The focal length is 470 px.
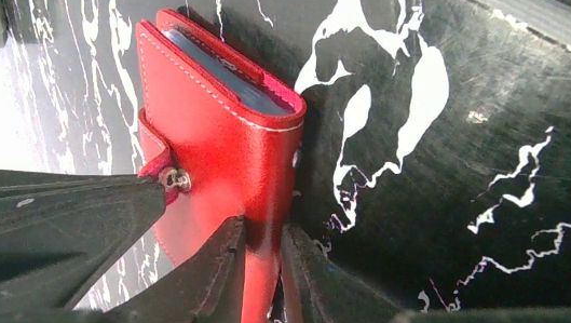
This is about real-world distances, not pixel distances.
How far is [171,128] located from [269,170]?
0.052 metres

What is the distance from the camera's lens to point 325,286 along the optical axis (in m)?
0.088

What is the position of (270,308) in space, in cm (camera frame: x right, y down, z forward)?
(-0.6, 5.4, 17.1)

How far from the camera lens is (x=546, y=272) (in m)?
0.087

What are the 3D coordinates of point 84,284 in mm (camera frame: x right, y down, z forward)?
(-73, 45, 165)

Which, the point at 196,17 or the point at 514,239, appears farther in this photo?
the point at 196,17

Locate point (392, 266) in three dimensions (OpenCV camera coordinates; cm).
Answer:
(2.7, 2.7, 12.0)

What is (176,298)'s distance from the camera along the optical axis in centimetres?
8.1

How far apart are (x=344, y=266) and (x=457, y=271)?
0.039 metres

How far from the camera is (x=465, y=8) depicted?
0.083 meters

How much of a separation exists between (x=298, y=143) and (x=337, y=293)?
0.166ft

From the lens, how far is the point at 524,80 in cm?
8.0

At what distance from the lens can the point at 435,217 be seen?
104 mm

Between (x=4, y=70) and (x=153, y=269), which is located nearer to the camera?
(x=153, y=269)

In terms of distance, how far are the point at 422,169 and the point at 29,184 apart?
0.432 feet

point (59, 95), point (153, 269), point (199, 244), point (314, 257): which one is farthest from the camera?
point (59, 95)

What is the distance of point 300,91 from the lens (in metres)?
0.126

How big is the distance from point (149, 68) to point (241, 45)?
38 millimetres

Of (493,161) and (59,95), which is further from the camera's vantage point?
(59,95)

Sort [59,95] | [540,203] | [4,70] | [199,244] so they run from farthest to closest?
[4,70] > [59,95] > [199,244] > [540,203]

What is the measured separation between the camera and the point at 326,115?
0.396 ft

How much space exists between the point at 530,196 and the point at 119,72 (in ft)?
0.655

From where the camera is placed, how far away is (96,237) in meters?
0.160
